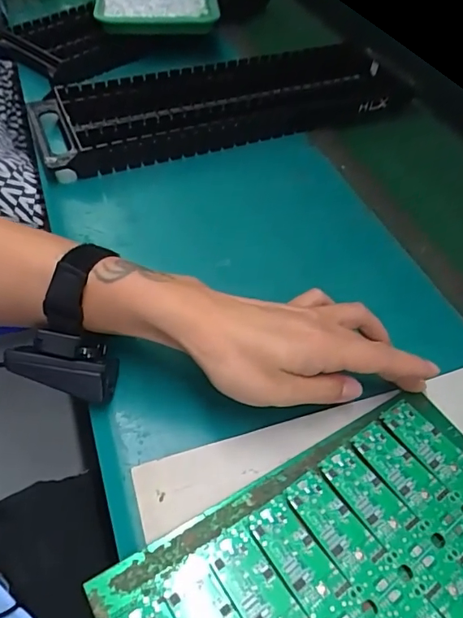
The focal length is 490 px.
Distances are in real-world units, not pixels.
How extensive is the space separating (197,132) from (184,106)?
0.083 m

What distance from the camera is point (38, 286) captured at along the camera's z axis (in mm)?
314

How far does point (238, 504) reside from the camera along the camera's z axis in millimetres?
300

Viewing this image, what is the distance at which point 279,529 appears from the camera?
0.285 m

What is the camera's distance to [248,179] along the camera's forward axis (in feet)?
1.713

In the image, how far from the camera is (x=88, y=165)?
1.619ft

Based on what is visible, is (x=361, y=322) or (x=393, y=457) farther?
(x=361, y=322)

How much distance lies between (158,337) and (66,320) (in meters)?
0.061

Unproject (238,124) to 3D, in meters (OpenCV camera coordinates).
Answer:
(0.008, -0.202, 0.535)

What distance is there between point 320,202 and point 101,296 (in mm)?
295

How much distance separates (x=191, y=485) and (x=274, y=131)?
16.26 inches

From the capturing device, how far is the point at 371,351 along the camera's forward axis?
0.310m

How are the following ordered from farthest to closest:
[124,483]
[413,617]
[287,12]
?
[287,12] > [124,483] > [413,617]

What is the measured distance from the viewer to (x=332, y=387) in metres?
0.316

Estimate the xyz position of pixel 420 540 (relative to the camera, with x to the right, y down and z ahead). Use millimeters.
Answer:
(110, 134, 285)

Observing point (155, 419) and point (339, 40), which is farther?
point (339, 40)

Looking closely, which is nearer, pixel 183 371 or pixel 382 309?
pixel 183 371

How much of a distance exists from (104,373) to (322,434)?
0.500 ft

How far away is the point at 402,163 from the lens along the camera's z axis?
627 millimetres

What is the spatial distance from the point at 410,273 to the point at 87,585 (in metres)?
0.342

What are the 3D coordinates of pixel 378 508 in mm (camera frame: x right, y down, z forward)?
(88, 120, 295)

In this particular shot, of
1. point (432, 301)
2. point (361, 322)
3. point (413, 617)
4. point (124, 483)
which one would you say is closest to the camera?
point (413, 617)

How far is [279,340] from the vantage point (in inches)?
11.66
